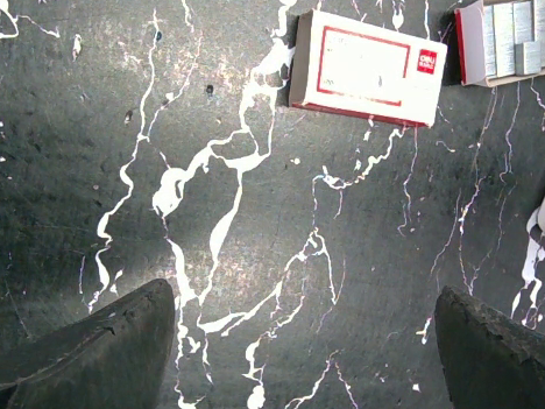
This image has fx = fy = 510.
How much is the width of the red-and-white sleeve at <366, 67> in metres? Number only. 0.038
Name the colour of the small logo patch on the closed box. Red
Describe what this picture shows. A closed white-and-red box and an open box holding grey metallic-looking strips lie on a dark, white-veined surface, with two dark gripper fingers at the bottom corners.
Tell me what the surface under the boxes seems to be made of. Marble or marble-look stone
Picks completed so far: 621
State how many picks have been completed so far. 621 picks
